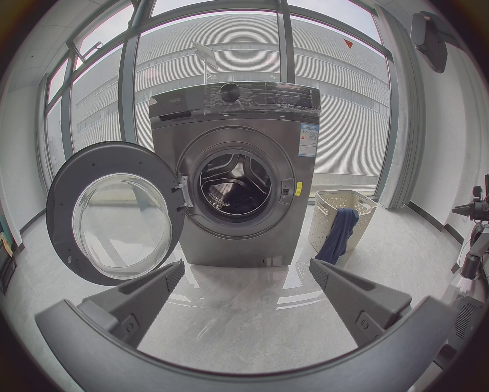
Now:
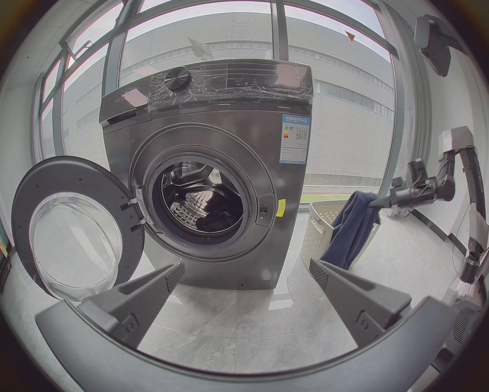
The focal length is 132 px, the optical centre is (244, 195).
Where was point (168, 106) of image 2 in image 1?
[221, 112]
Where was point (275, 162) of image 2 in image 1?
[295, 155]
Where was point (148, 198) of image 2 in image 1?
[193, 184]
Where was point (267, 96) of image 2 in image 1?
[292, 111]
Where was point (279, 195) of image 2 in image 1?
[297, 179]
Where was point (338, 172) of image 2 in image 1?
[339, 168]
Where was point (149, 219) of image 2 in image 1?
[190, 202]
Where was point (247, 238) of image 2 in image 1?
[272, 215]
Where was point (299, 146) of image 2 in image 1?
[311, 144]
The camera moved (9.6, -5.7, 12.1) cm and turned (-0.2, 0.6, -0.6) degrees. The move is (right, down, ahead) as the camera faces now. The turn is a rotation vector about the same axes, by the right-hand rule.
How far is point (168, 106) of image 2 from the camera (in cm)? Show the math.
In image 1: (221, 112)
Lens distortion: too large to triangulate
Estimated depth ≈ 23.6 cm
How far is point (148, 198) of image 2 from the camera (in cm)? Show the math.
In image 1: (193, 184)
Lens distortion: too large to triangulate
Estimated depth ≈ 35.1 cm
